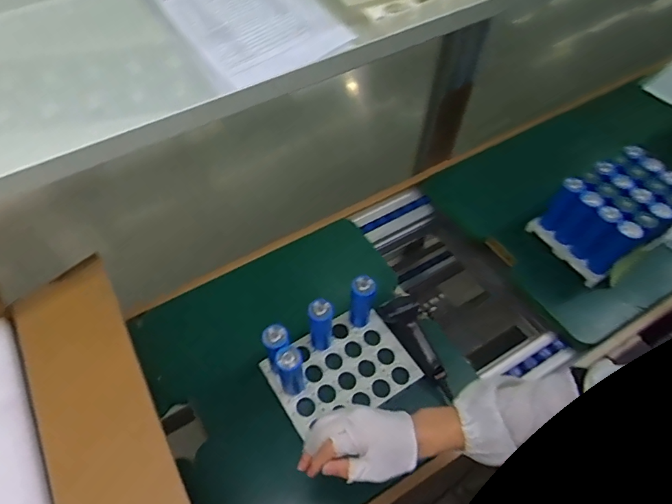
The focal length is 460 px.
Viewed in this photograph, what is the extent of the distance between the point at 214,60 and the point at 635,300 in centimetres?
90.6

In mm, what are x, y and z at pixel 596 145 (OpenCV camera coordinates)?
(749, -308, 1375)

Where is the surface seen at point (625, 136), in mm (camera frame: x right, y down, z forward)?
(780, -312, 1292)

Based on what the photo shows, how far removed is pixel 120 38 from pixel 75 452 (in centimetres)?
46.3

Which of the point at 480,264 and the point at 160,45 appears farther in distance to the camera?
the point at 480,264

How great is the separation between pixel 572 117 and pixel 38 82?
128.2 cm

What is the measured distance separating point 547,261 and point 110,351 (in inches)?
32.43

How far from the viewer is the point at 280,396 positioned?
0.80 m

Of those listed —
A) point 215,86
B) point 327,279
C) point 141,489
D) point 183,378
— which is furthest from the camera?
point 327,279

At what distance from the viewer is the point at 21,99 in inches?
17.59

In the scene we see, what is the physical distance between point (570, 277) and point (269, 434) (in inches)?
25.86

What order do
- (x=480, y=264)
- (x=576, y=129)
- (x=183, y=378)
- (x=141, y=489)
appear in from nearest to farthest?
(x=141, y=489), (x=183, y=378), (x=480, y=264), (x=576, y=129)

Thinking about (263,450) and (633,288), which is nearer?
(263,450)

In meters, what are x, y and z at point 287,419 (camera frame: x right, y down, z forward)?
(-0.086, 0.298, 0.811)

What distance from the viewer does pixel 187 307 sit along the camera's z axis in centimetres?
81.4

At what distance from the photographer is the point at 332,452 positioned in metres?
0.51

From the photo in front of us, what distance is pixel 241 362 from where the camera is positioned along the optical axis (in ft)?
2.70

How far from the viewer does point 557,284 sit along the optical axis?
949mm

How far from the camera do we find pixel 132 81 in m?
0.46

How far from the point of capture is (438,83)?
1104 millimetres

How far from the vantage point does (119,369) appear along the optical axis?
55.9cm

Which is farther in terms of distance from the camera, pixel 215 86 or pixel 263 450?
pixel 263 450

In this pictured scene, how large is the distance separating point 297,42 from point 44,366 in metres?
0.47
